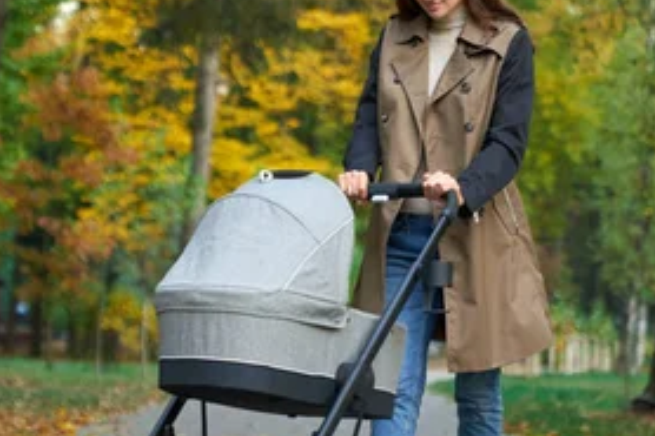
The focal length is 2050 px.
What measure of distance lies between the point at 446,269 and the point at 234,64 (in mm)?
22458

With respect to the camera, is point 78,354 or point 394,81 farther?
point 78,354

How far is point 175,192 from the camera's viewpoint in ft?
113

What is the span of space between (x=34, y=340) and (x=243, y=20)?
2496 cm

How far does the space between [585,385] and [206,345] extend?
25.5 m

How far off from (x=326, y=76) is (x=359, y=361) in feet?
101

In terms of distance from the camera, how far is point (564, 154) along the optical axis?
47.5 m

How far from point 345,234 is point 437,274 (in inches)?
20.7

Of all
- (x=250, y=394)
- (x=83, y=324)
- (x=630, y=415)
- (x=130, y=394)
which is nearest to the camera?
(x=250, y=394)

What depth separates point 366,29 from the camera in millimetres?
35740

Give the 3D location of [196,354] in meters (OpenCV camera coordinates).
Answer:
(-0.41, 0.43, 6.40)

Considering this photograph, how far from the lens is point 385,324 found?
6.66 meters

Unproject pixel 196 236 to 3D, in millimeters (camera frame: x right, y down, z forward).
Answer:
(-423, 61, 6616)

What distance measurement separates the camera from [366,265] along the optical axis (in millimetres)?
7310

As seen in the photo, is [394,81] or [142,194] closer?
[394,81]

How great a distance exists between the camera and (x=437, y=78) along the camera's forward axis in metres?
7.30

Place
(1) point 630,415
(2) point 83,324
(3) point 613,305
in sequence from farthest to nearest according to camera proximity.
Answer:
(3) point 613,305 → (2) point 83,324 → (1) point 630,415

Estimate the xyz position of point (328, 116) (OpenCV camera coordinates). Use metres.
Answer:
(0.02, -1.88, 38.11)

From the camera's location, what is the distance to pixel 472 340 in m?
7.11

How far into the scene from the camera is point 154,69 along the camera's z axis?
36.3m

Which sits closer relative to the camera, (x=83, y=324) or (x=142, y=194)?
(x=142, y=194)

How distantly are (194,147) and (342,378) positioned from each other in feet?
94.5

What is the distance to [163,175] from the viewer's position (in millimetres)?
34175
